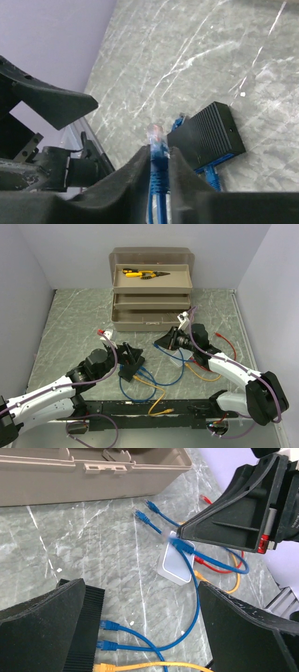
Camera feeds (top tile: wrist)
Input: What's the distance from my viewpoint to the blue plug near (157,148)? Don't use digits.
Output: Six inches
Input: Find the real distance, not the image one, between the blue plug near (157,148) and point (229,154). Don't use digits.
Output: Six inches
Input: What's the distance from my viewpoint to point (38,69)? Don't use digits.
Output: Twenty-eight inches
